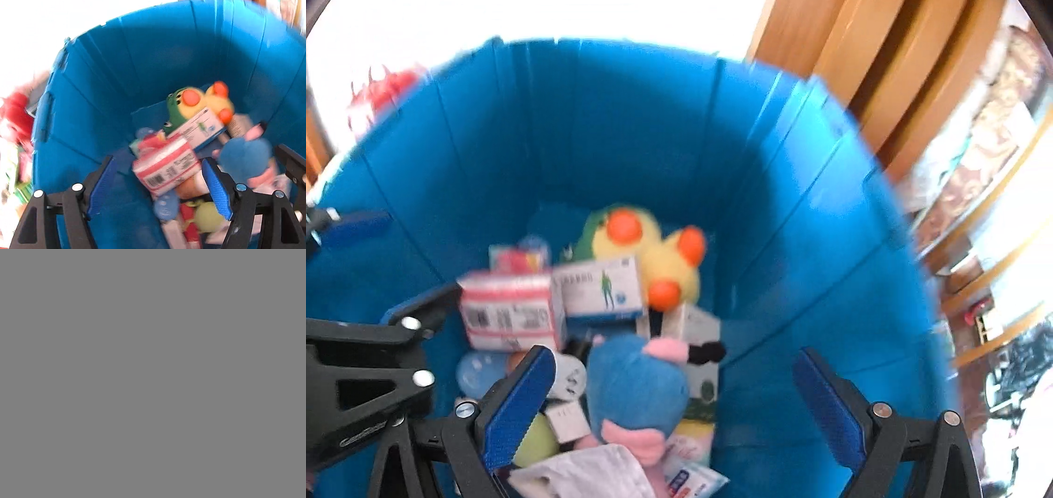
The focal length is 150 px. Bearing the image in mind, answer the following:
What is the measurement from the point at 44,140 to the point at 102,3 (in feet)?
1.710

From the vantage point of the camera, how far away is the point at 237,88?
0.352m

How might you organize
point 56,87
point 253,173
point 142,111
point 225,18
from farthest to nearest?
point 142,111 → point 225,18 → point 253,173 → point 56,87

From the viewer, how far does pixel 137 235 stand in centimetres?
16.7

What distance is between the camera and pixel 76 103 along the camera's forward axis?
7.05 inches

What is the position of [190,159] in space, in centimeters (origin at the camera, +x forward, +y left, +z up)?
(25.9, -7.0, -6.5)

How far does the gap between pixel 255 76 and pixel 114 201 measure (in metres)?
0.370

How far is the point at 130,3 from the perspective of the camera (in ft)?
1.315

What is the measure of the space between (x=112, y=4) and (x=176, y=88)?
0.395 m

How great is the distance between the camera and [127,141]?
1.061 feet

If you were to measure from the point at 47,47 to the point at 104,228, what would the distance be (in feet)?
1.994

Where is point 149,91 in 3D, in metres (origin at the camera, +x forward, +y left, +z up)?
(0.413, 0.009, 0.095)

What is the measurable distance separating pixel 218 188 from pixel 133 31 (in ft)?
1.023

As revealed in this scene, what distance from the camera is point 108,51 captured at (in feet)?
0.928

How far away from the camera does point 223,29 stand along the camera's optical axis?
290 millimetres

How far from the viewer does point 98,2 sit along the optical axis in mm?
354

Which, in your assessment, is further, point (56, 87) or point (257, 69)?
point (257, 69)

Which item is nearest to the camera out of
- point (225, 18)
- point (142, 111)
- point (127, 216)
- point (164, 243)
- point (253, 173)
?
point (127, 216)

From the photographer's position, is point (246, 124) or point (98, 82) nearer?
point (98, 82)

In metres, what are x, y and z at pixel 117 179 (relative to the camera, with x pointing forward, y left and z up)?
(0.203, 0.054, -0.083)

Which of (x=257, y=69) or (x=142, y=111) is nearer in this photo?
(x=257, y=69)

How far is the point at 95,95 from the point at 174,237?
12.75 inches

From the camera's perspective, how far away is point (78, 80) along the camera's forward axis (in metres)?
0.199
